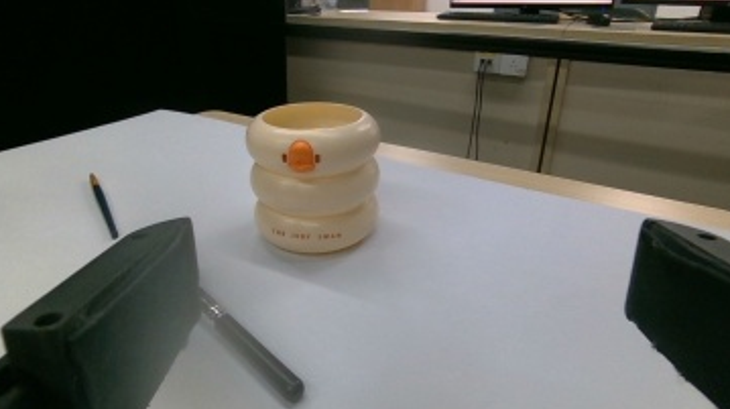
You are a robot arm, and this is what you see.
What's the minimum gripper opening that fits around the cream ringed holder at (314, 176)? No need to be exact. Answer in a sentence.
Side to side, the width of the cream ringed holder at (314, 176) is about 97mm.
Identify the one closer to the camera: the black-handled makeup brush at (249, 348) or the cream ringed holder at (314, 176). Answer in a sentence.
Of the black-handled makeup brush at (249, 348) and the cream ringed holder at (314, 176), the shallower in depth is the black-handled makeup brush.
